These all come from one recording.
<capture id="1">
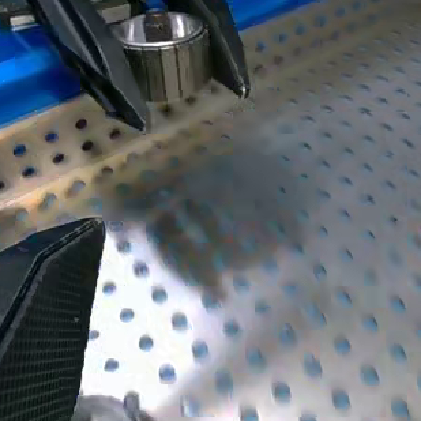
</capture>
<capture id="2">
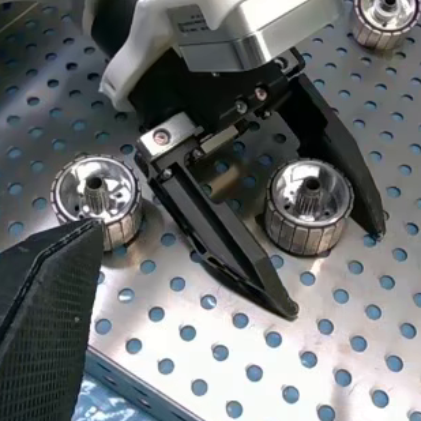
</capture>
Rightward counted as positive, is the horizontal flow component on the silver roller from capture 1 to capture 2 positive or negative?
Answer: Positive
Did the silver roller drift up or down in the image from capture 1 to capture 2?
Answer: Down
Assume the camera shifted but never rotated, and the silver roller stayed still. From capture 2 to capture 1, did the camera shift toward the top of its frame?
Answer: No
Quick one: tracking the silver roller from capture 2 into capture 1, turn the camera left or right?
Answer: Left
